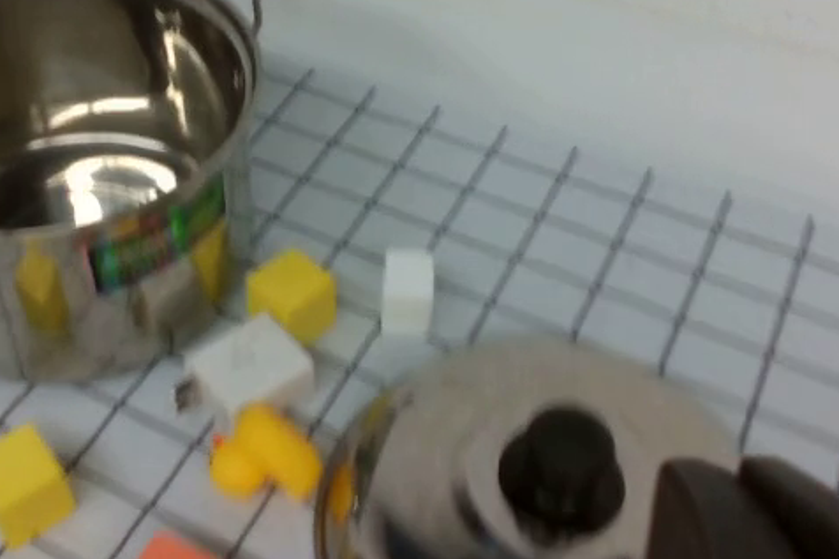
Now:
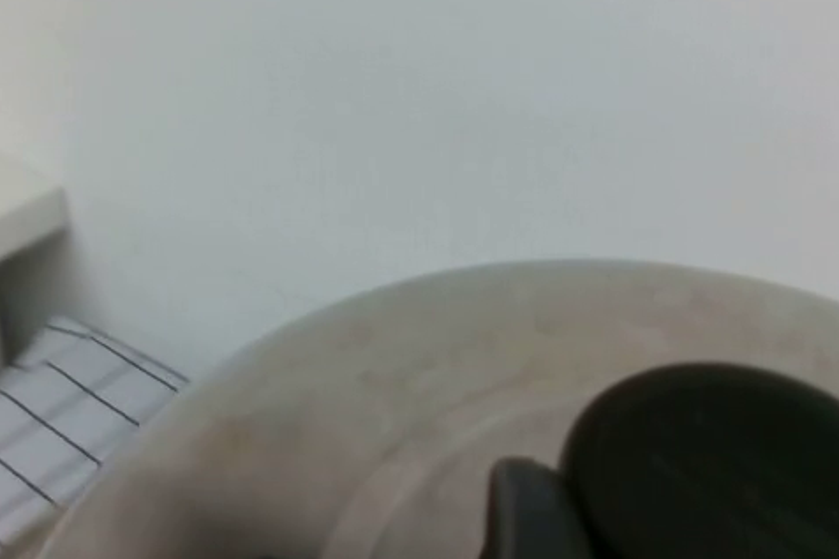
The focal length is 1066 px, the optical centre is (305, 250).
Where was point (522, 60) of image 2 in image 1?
out of view
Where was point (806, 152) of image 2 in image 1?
out of view
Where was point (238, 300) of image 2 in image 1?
out of view
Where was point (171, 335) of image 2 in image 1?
out of view
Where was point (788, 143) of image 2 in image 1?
out of view
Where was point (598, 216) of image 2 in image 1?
out of view
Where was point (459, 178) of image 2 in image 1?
out of view
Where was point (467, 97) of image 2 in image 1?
out of view
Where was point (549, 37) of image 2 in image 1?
out of view
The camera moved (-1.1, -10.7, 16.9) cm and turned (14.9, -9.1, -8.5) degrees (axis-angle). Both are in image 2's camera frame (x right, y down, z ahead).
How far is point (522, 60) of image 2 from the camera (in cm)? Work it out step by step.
Match in image 1: out of view, so can't triangulate
Estimated depth ≈ 48.6 cm
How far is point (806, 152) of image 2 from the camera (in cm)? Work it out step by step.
Match in image 1: out of view, so can't triangulate
Estimated depth ≈ 42.3 cm
